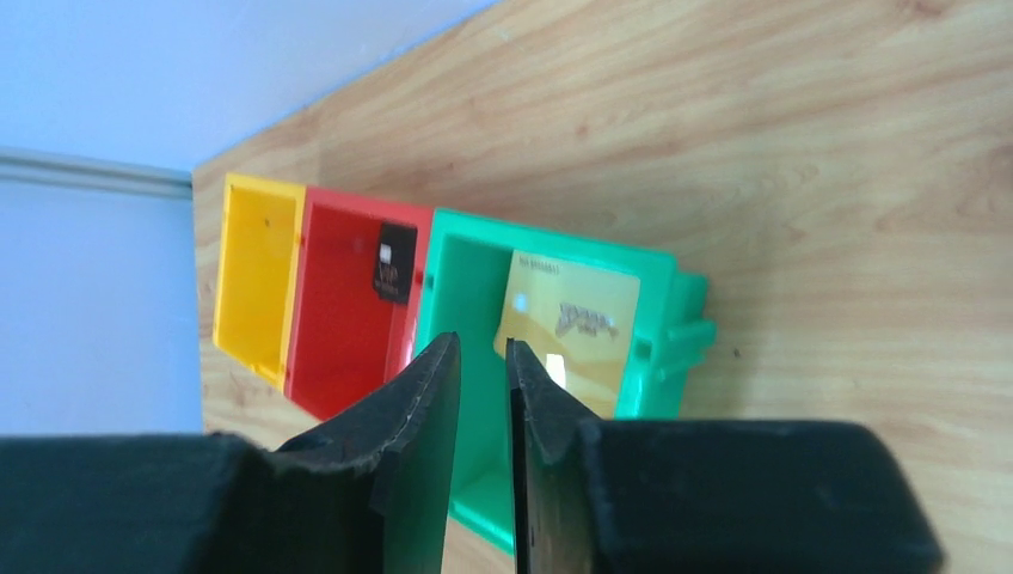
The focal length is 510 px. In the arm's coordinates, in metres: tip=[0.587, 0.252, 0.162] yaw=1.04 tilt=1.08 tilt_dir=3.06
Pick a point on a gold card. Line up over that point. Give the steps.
Gold card: at (571, 299)
Going straight down, the gripper lands at: (670, 328)
Gap right in the picture: about -0.036 m
Gap up in the picture: about 0.015 m
Picture right, in the arm's axes = (cos(yaw), sin(yaw)) = (cos(1.04), sin(1.04)) = (0.506, 0.862)
Picture up, in the arm's axes = (-sin(yaw), cos(yaw)) = (-0.862, 0.506)
Move = gap right * picture right + gap up * picture up = -0.036 * (0.506, 0.862) + 0.015 * (-0.862, 0.506) = (-0.031, -0.023) m
New position = tip + move = (0.587, 0.252) + (-0.031, -0.023) = (0.556, 0.229) m
Distance to move = sqrt((-0.031)^2 + (-0.023)^2) = 0.039 m
Lined up before the move (within 0.02 m)? 0.039 >= 0.02, so no
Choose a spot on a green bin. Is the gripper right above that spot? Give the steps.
Green bin: at (676, 340)
Going straight down, the gripper lands at: (670, 328)
Gap right in the picture: about 0.028 m
Gap up in the picture: about -0.001 m
Picture right, in the arm's axes = (cos(yaw), sin(yaw)) = (cos(1.04), sin(1.04)) = (0.506, 0.862)
Picture up, in the arm's axes = (-sin(yaw), cos(yaw)) = (-0.862, 0.506)
Move = gap right * picture right + gap up * picture up = 0.028 * (0.506, 0.862) + (-0.001) * (-0.862, 0.506) = (0.015, 0.024) m
New position = tip + move = (0.587, 0.252) + (0.015, 0.024) = (0.602, 0.276) m
Distance to move = sqrt(0.015^2 + 0.024^2) = 0.028 m
Lined up (within 0.02 m)? 0.028 >= 0.02, so no
